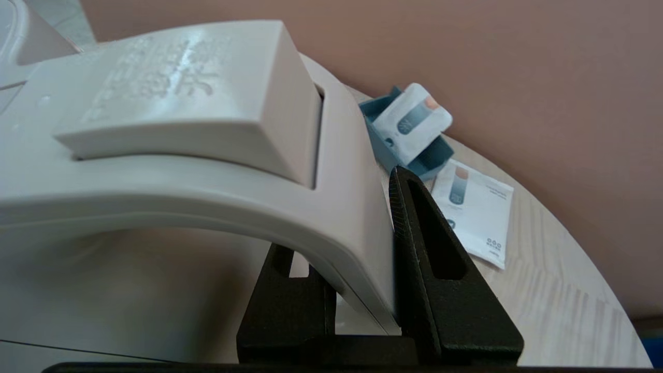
Input: Depth estimate for the spot at (382,122), please. Use inches.
Output: 15.5 inches.
Input: Estimate the distance that separates the blue tray near (433,157) and the spot at (637,20). Use inches.
Output: 8.1 inches.
Input: Is distance camera to the loose sachet near (474,212) smaller than 32 inches? True or false?
Output: True.
Input: Please give distance of the spot at (591,140) from the loose sachet near (474,212). Use inches.
Output: 5.9 inches.
Input: what depth is the blue tray near (433,157) at
Use inches.
Output: 15.4 inches.
Input: Estimate how far from the lens the spot at (637,20) is. Use inches.
Output: 10.7 inches.
